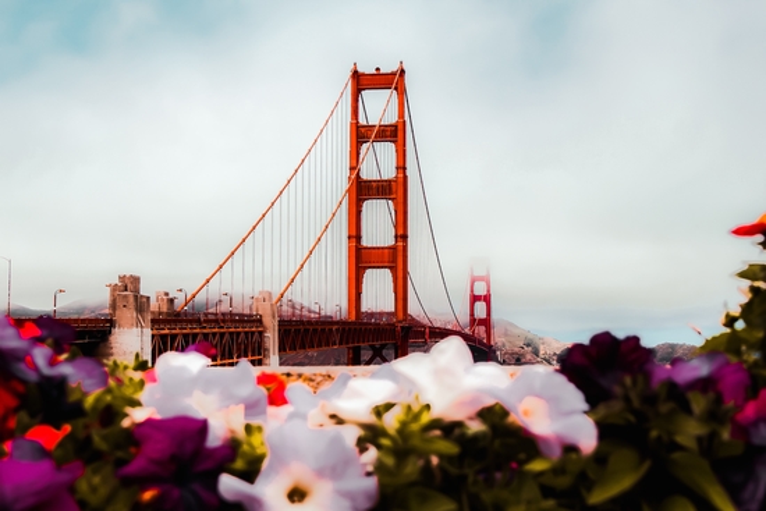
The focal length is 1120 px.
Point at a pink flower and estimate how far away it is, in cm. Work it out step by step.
Pixel: (550, 410)
Edge pixels: (514, 378), (592, 450)
Apparent size = √((592 − 514)² + (450 − 378)²) = 106 px
Physical size ≈ 6.2 cm
Depth = focal length × physical size ÷ apparent size = 1120 × 6.2 ÷ 106 = 65.5 cm
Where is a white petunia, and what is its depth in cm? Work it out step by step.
Pixel: (205, 393)
Edge pixels: (148, 383), (265, 410)
Apparent size = √((265 − 148)² + (410 − 383)²) = 120 px
Physical size ≈ 7.7 cm
Depth = focal length × physical size ÷ apparent size = 1120 × 7.7 ÷ 120 = 71.9 cm
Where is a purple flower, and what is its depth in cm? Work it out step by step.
Pixel: (708, 376)
Edge pixels: (652, 368), (749, 382)
Apparent size = √((749 − 652)² + (382 − 368)²) = 98 px
Physical size ≈ 6.1 cm
Depth = focal length × physical size ÷ apparent size = 1120 × 6.1 ÷ 98 = 69.7 cm
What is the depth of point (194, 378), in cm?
72.3
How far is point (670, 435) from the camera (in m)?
0.634
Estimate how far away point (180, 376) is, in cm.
72.3
